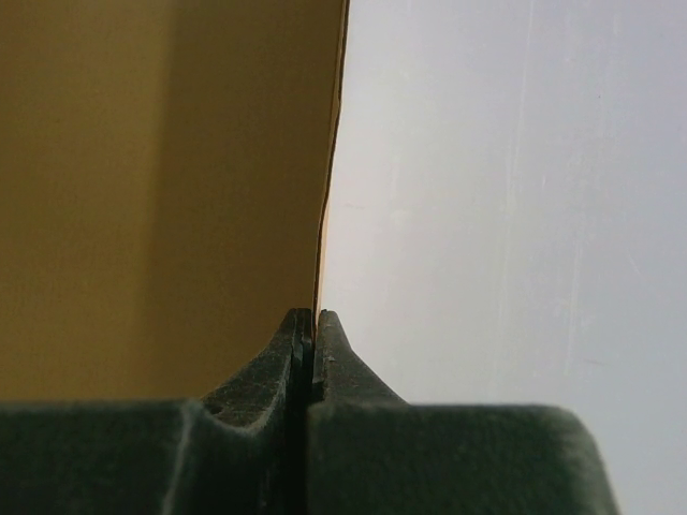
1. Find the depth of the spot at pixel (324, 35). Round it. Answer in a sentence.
Relative to the camera, the spot at pixel (324, 35) sits at a depth of 0.19 m.
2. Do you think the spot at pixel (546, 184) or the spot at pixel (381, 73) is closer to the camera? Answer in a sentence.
In the comparison between the spot at pixel (546, 184) and the spot at pixel (381, 73), the closer to the camera is the spot at pixel (546, 184).
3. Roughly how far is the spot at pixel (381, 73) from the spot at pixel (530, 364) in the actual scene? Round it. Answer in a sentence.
The spot at pixel (381, 73) and the spot at pixel (530, 364) sit about 0.36 m from each other.
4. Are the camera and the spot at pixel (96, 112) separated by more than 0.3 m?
nope
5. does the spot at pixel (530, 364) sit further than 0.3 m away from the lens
yep
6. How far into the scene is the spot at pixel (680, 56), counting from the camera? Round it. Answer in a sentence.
From the look of it, the spot at pixel (680, 56) is 0.42 m from the camera.
